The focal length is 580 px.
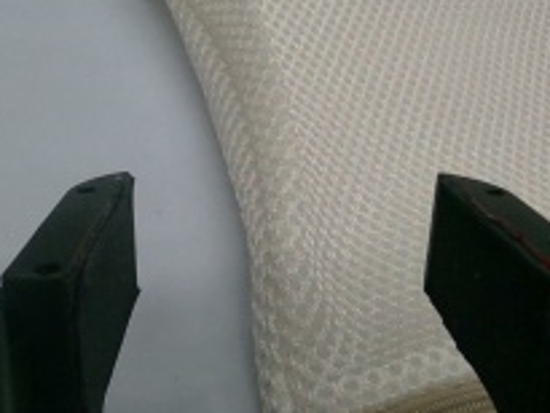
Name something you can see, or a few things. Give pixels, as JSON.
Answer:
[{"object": "mesh bag", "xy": [489, 92]}]

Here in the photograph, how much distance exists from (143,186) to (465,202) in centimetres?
9.7

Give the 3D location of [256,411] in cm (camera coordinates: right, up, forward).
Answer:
(-0.5, -4.6, 13.3)

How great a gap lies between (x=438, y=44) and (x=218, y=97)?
9.3cm

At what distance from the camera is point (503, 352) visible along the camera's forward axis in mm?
84

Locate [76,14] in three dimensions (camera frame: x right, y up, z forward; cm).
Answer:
(-7.2, 6.9, 20.2)

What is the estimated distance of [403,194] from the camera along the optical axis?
0.593ft

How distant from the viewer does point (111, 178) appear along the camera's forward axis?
0.097 m

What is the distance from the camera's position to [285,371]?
0.132 m

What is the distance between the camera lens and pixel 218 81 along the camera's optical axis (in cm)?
18.0

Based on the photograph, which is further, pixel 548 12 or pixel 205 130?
pixel 548 12

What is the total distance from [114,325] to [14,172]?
0.091 metres

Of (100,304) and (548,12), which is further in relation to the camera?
(548,12)

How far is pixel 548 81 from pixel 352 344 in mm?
144

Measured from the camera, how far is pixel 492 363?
0.087m

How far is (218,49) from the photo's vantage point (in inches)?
7.23

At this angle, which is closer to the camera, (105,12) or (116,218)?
(116,218)

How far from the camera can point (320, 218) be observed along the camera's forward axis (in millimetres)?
166
